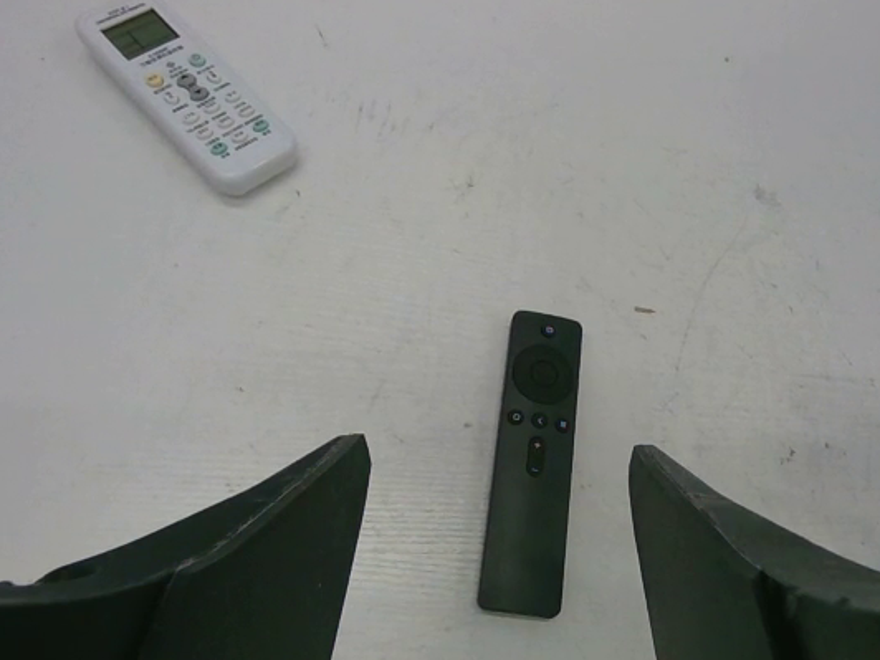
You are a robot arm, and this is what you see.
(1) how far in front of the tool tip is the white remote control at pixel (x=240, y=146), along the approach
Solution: Estimated 21.8 cm.
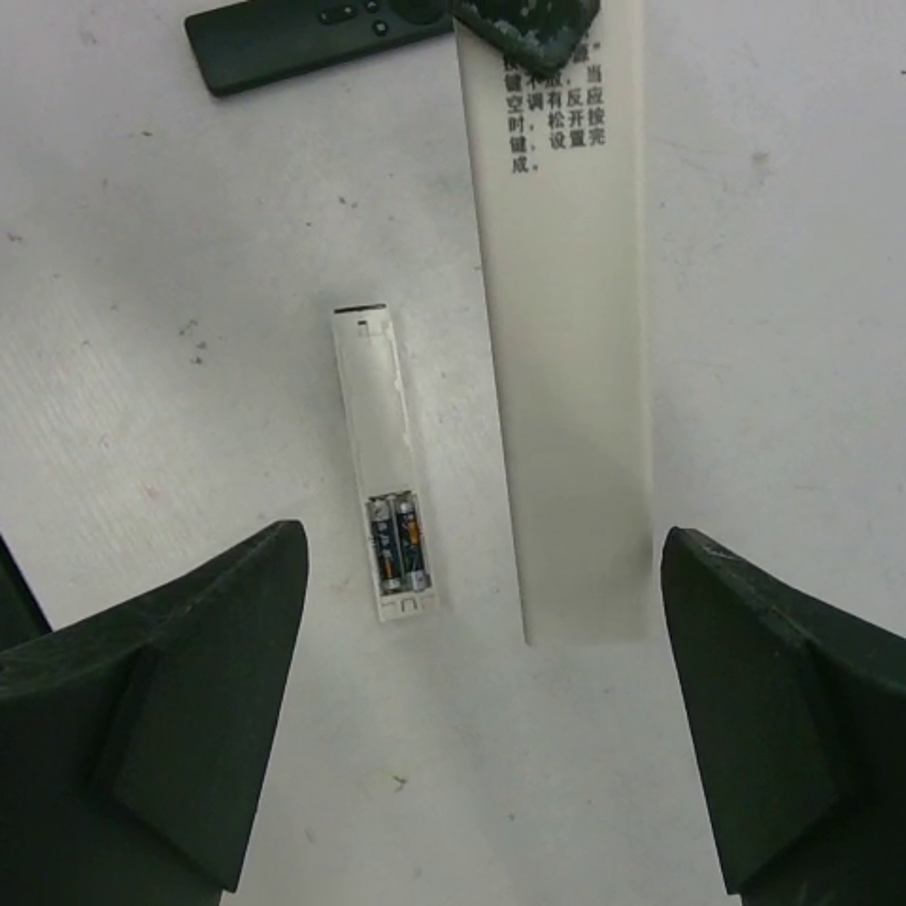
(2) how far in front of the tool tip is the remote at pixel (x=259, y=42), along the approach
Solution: Estimated 30.4 cm.
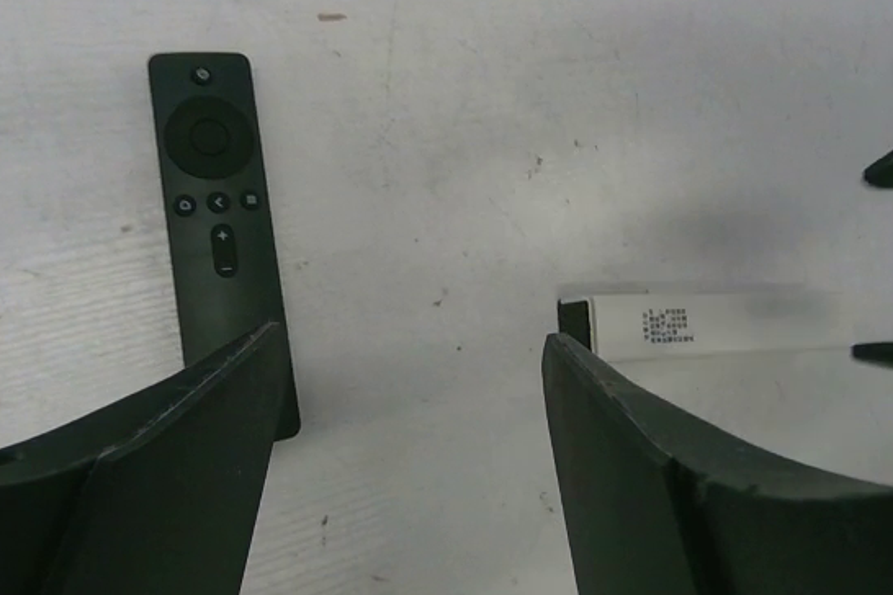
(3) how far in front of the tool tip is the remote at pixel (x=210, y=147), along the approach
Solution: Estimated 10.5 cm.
